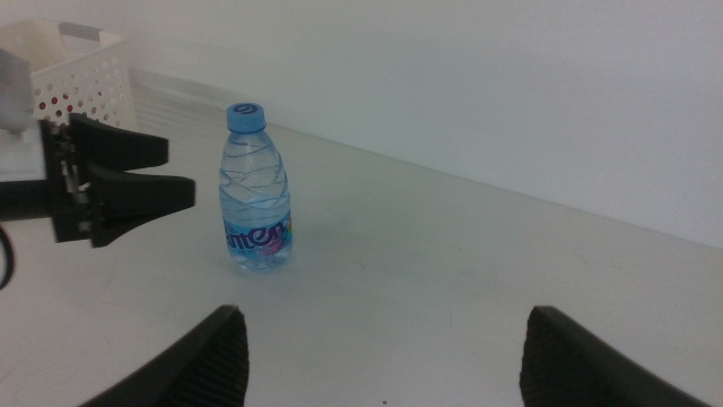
Input: Is the arm more likely to bump nearby things while moving the bottle at pixel [254, 197] than while moving the blue cap at pixel [244, 118]?
Output: Yes
Input: If the blue cap at pixel [244, 118] is the target, which direction of camera turn would worsen the aim, left or right?
Output: Right
Input: With col = 1 - int(2 * x / width), which index would the blue cap at pixel [244, 118] get, column 0 or column 1?
Output: Column 1
